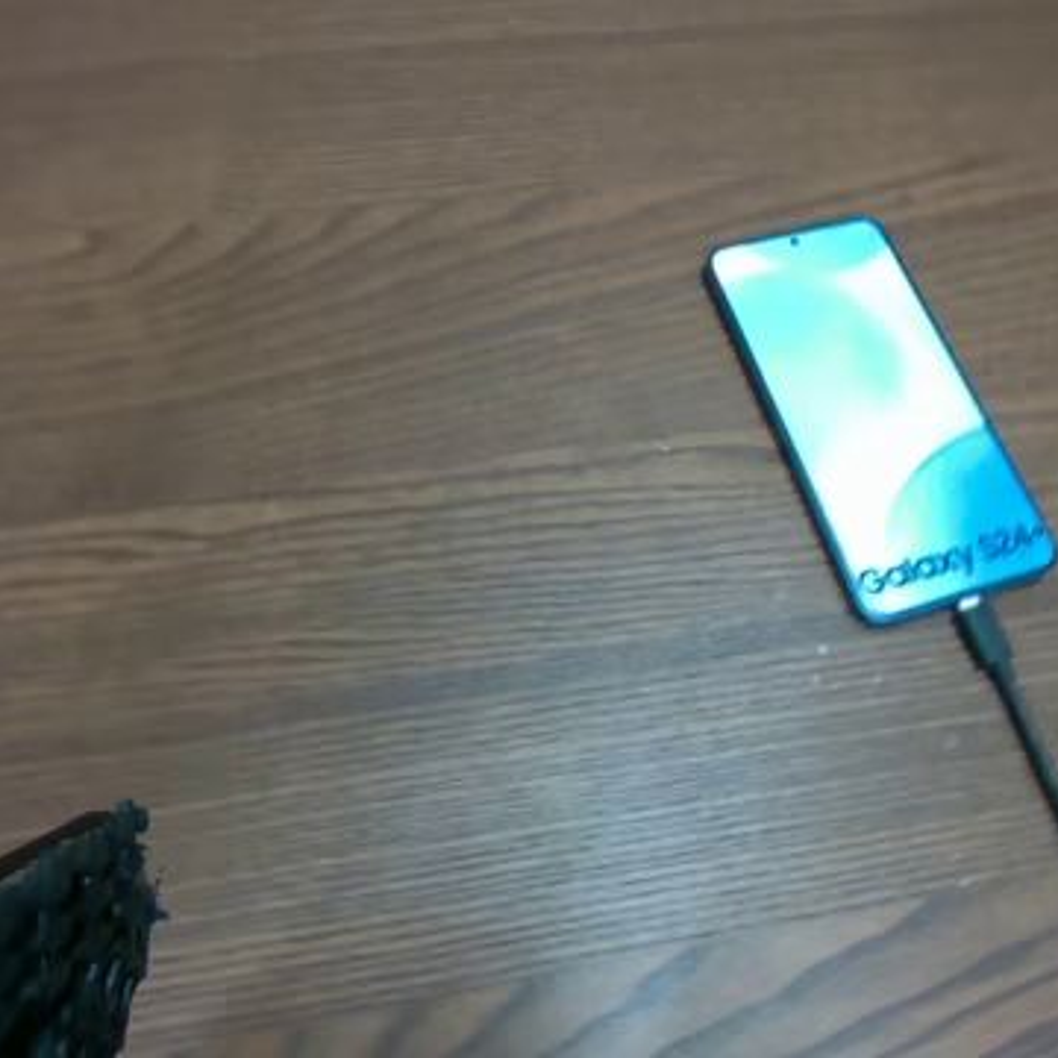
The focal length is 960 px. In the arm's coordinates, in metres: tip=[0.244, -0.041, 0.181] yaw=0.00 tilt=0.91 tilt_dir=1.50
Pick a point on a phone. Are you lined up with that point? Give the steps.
Phone: at (933, 524)
Spot straight below the gripper: (536, 946)
Error right in the image ≈ 0.130 m
Error up in the image ≈ 0.132 m
Image right, in the arm's axes = (cos(yaw), sin(yaw)) = (cos(0.00), sin(0.00)) = (1.000, 0.000)
Image up, in the arm's axes = (-sin(yaw), cos(yaw)) = (0.000, 1.000)
Move = error right × image right + error up × image up = 0.130 × (1.000, 0.000) + 0.132 × (0.000, 1.000) = (0.130, 0.132) m
New position = tip + move = (0.244, -0.041) + (0.130, 0.132) = (0.374, 0.091) m
Length of the move = √(0.130² + 0.132²) = 0.185 m
Lined up (within 0.02 m)? 0.185 ≥ 0.02, so no
